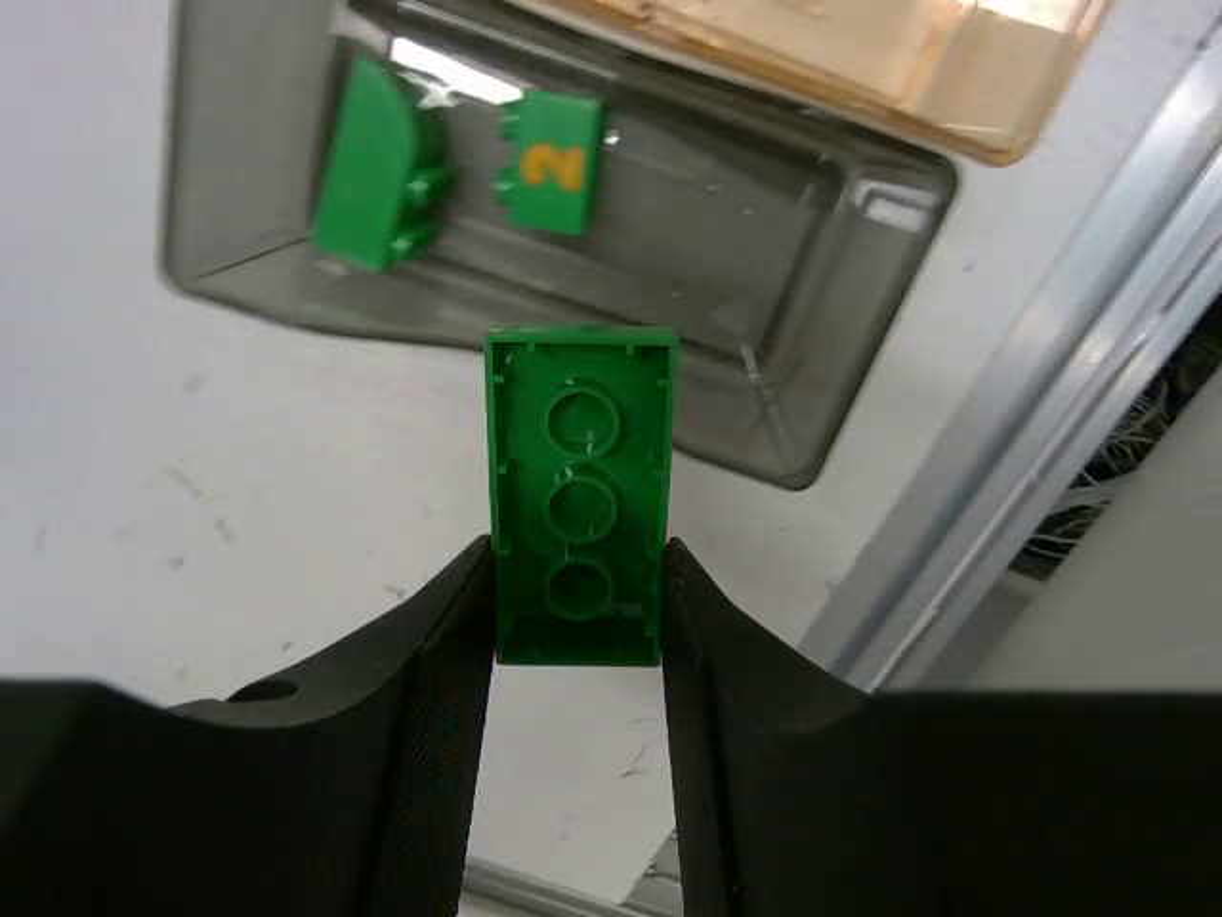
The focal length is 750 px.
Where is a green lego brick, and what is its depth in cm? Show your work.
Pixel: (579, 396)
Endpoints: (491, 495), (667, 497)
Size in pixels = √((667 − 491)² + (497 − 495)²) = 176 px
True size ≈ 3.1 cm
Distance = focal length × true size ÷ size in pixels = 750 × 3.1 ÷ 176 = 13.2 cm
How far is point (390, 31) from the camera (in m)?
0.20
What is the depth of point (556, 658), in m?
0.14
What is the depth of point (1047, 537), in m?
0.31
